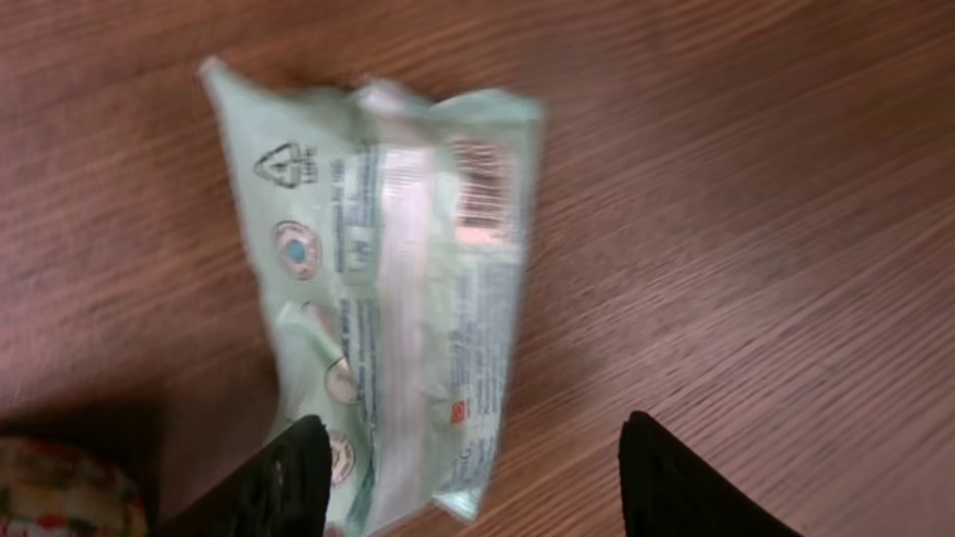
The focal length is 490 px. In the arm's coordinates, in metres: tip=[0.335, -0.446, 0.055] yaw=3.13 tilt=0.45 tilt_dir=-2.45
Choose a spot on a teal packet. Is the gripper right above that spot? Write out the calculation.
Teal packet: pixel (385, 178)
Spot straight below the gripper: (433, 381)
Error right in the picture ≈ -0.013 m
Error up in the picture ≈ 0.051 m
Picture right, in the arm's axes = (cos(yaw), sin(yaw)) = (cos(3.13), sin(3.13)) = (-1.000, 0.012)
Picture up, in the arm's axes = (-sin(yaw), cos(yaw)) = (-0.012, -1.000)
Move = error right × picture right + error up × picture up = -0.013 × (-1.000, 0.012) + 0.051 × (-0.012, -1.000) = (0.012, -0.051) m
New position = tip + move = (0.335, -0.446) + (0.012, -0.051) = (0.347, -0.497) m
Distance to move = √(0.012² + (-0.051)²) = 0.052 m
Lined up (within 0.02 m)? 0.052 ≥ 0.02, so no
